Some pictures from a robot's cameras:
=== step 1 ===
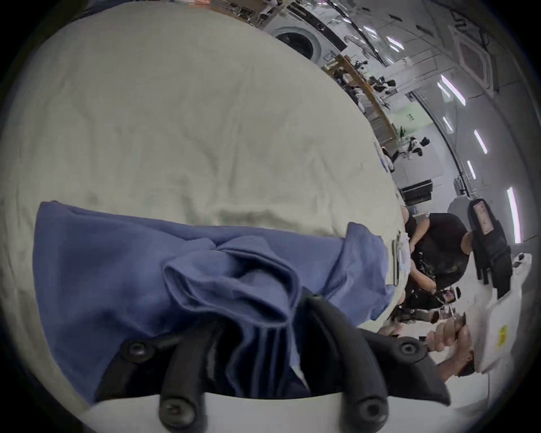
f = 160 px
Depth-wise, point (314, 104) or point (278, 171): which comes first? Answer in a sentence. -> Between point (278, 171) and point (314, 104), the nearer to the camera turns out to be point (278, 171).
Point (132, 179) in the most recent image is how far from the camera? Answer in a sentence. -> Along the camera's viewing axis, point (132, 179) in the most recent image is 8.0 cm out.
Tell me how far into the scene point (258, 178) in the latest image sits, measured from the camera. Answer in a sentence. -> The z-distance from the camera to point (258, 178) in the latest image is 14.7 cm.
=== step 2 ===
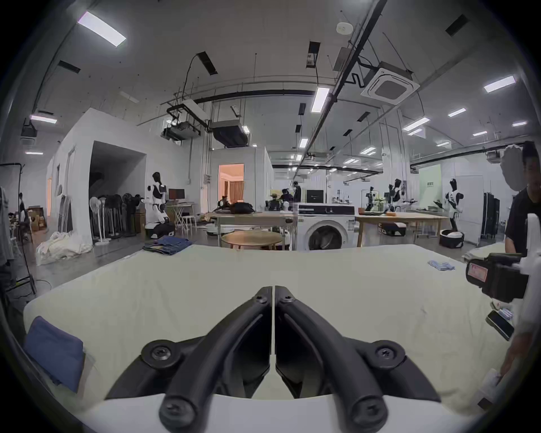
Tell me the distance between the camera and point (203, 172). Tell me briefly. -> The depth of point (203, 172) is 586.4 cm.
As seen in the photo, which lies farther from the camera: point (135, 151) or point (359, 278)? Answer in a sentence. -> Of point (135, 151) and point (359, 278), the one with the larger depth is point (135, 151).
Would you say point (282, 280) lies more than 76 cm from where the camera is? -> No.
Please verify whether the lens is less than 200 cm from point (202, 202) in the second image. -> No.
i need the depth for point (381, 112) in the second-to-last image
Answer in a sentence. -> From the lens, point (381, 112) in the second-to-last image is about 126.2 cm away.
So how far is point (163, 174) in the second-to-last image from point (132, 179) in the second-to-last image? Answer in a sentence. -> Going straight from point (163, 174) in the second-to-last image to point (132, 179) in the second-to-last image covers 2.3 cm.
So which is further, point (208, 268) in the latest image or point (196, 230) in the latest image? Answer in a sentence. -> For point (208, 268) in the latest image versus point (196, 230) in the latest image, the deeper object is point (196, 230) in the latest image.
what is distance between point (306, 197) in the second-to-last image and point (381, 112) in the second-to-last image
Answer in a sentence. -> From point (306, 197) in the second-to-last image to point (381, 112) in the second-to-last image it is 198.0 cm.
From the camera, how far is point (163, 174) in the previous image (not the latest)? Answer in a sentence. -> Point (163, 174) in the previous image (not the latest) sits 9.5 cm from the camera.
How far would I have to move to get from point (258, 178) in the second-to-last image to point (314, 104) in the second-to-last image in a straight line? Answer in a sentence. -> Going straight from point (258, 178) in the second-to-last image to point (314, 104) in the second-to-last image covers 28.0 cm.
